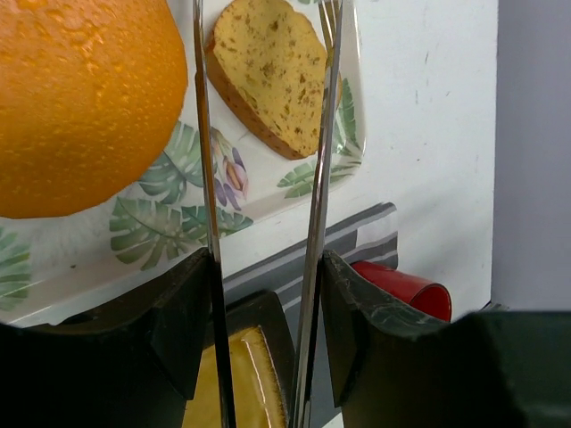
**From the bread @ (266, 55), is the leaf-patterned tray @ (64, 265) down or up in the frame?
[A] down [B] up**
A

**Horizontally in the photo, is the path from the leaf-patterned tray @ (64, 265) to the bread @ (266, 55) to the right or to the left?
[A] right [B] left**
A

**Which lateral direction increases the gripper's distance from the orange food @ (94, 76)?
[A] left [B] right**
B

**Regarding the picture, is the orange food @ (94, 76) down or up from the leaf-patterned tray @ (64, 265)?
[A] down [B] up**
B

**Measured from the camera, is the orange food @ (94, 76) closer or farther than the bread @ (266, 55)?
[A] farther [B] closer**
B

**Tell me whether the leaf-patterned tray @ (64, 265) has to head closer to the camera or farther from the camera to reach the orange food @ (94, 76).
[A] farther [B] closer**
B

